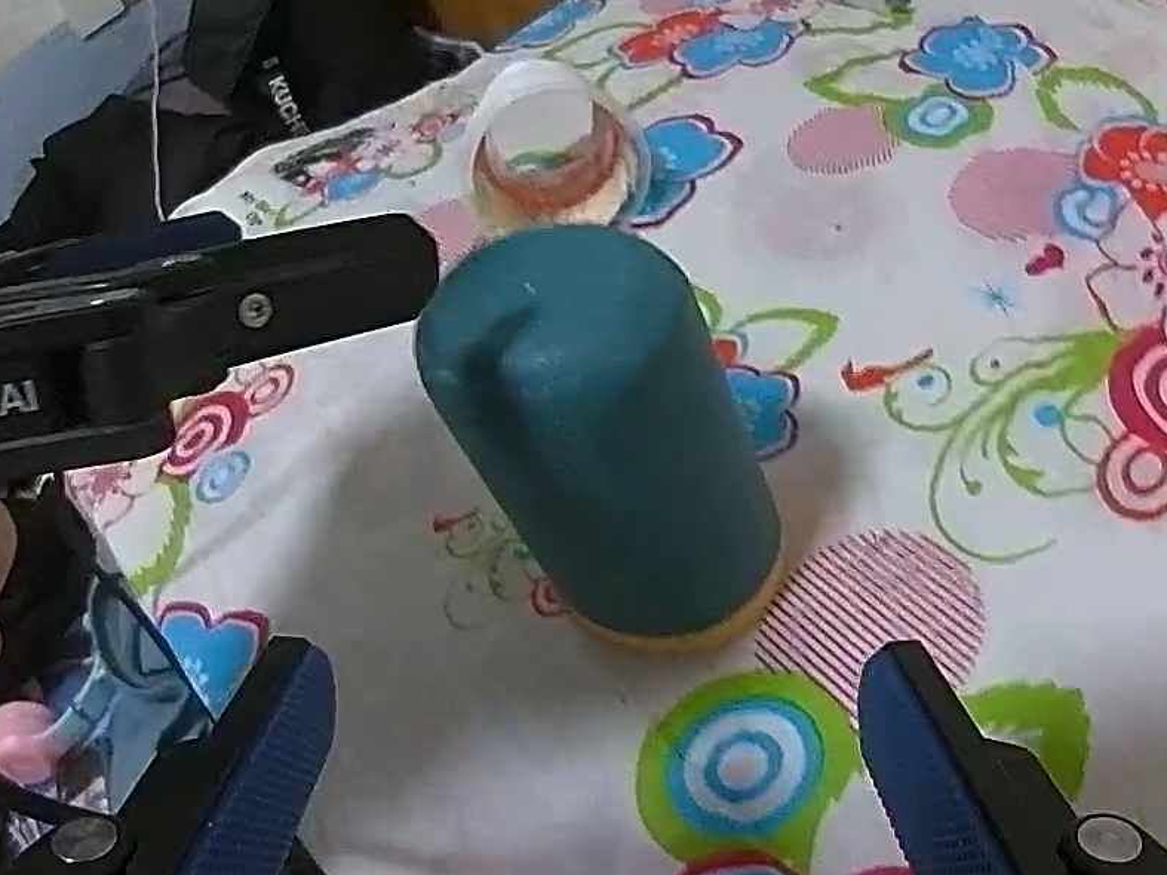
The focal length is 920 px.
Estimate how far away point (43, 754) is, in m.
0.683
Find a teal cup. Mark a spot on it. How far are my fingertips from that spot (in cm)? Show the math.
Where the fingertips would meet: pixel (602, 672), depth ≈ 12.9 cm
Teal cup: pixel (601, 429), depth ≈ 17.7 cm
Ahead = object depth - fingertip depth = 17.7 - 12.9 = 4.8 cm
Right of the fingertips ≈ 0.0 cm
Down from the fingertips ≈ -3.5 cm
Distance = √(ahead² + right² + down²) = √(4.8² + 0.0² + (-3.5)²) = 5.9 cm
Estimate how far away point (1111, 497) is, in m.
0.225
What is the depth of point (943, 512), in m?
0.243
